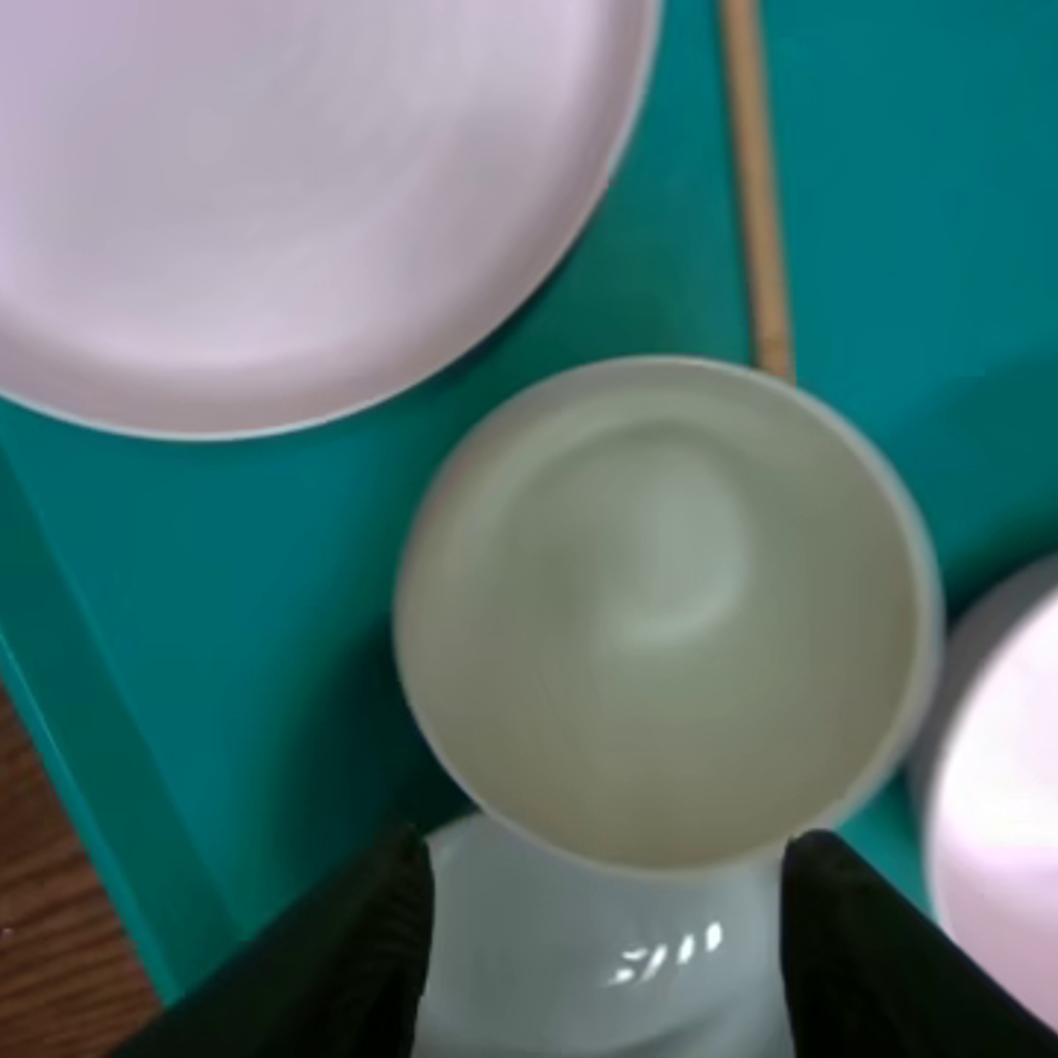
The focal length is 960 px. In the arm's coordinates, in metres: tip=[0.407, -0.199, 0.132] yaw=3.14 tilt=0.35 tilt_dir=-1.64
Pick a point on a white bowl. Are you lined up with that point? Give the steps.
White bowl: at (618, 703)
Spot straight below the gripper: (596, 719)
Error right in the image: about 0.003 m
Error up in the image: about 0.002 m
Image right, in the arm's axes = (cos(yaw), sin(yaw)) = (cos(3.14), sin(3.14)) = (-1.000, 0.002)
Image up, in the arm's axes = (-sin(yaw), cos(yaw)) = (-0.002, -1.000)
Move = error right * image right + error up * image up = 0.003 * (-1.000, 0.002) + 0.002 * (-0.002, -1.000) = (-0.003, -0.002) m
Target = tip + move = (0.407, -0.199) + (-0.003, -0.002) = (0.404, -0.201) m
Distance to move = sqrt((-0.003)^2 + (-0.002)^2) = 0.004 m
Lined up (within 0.02 m)? 0.004 < 0.02, so yes
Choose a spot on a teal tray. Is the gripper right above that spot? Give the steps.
Teal tray: at (168, 568)
Spot straight below the gripper: (596, 719)
Error right in the image: about -0.100 m
Error up in the image: about 0.010 m
Image right, in the arm's axes = (cos(yaw), sin(yaw)) = (cos(3.14), sin(3.14)) = (-1.000, 0.002)
Image up, in the arm's axes = (-sin(yaw), cos(yaw)) = (-0.002, -1.000)
Move = error right * image right + error up * image up = -0.100 * (-1.000, 0.002) + 0.010 * (-0.002, -1.000) = (0.100, -0.010) m
Target = tip + move = (0.407, -0.199) + (0.100, -0.010) = (0.507, -0.209) m
Distance to move = sqrt(0.100^2 + (-0.010)^2) = 0.100 m
Lined up (within 0.02 m)? 0.100 >= 0.02, so no
